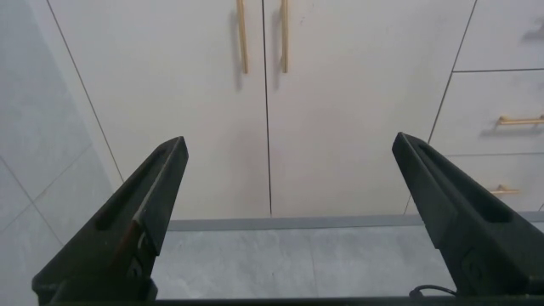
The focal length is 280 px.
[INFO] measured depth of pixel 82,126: 24in.
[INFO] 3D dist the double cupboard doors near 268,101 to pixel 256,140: 4in.
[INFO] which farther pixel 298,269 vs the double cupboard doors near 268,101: Pixel 298,269.
